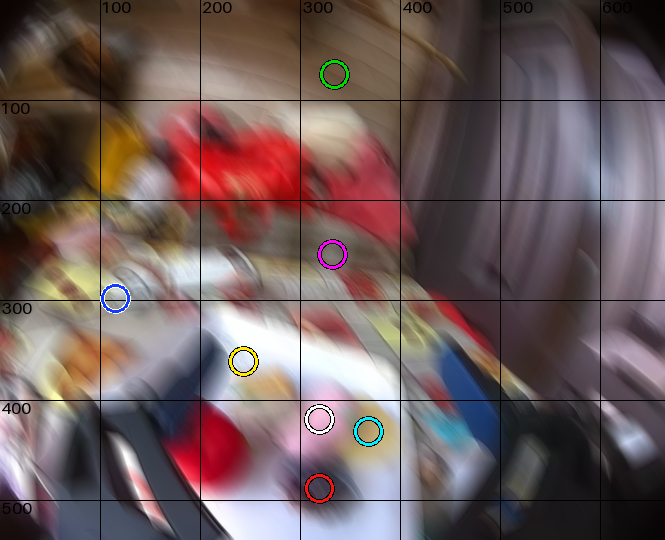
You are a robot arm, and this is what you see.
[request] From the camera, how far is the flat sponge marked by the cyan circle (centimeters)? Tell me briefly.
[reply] I'd estimate 19.4 cm.
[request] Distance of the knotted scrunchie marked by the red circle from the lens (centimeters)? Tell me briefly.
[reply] Its depth is about 13.1 cm.
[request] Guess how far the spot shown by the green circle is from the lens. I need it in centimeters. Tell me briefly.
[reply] It's 87.9 cm away.
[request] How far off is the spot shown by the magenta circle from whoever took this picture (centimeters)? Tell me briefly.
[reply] The spot shown by the magenta circle sits about 78.2 cm away.
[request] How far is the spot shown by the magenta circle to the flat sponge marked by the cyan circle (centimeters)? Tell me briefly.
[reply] About 62.0 cm apart.
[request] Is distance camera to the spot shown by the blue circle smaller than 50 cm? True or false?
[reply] true
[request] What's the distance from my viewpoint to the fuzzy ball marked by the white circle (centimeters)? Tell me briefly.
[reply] Roughly 16.6 cm.
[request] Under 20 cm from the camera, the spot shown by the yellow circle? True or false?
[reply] false
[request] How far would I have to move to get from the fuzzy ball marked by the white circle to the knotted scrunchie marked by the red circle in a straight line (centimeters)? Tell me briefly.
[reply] Estimated: 5.5 cm.
